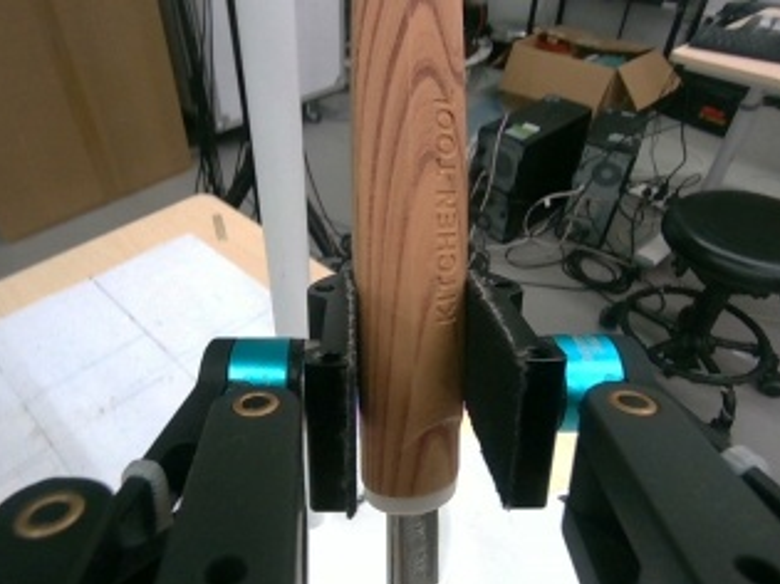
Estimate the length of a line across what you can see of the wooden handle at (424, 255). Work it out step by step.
True size ≈ 2.0 cm
Edges: (354, 257), (466, 255)
Apparent size = √((466 - 354)² + (257 - 255)²) = 112 px
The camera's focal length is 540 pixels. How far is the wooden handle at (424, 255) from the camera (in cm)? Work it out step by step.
Distance = focal length · true size / apparent size = 540 · 2.0 / 112 = 9.6 cm
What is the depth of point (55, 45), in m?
1.555
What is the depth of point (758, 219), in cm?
107.5
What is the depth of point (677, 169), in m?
2.061
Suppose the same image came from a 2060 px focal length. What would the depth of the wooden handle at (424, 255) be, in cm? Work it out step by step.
Distance = focal length · true size / apparent size = 2060 · 2.0 / 112 = 36.8 cm
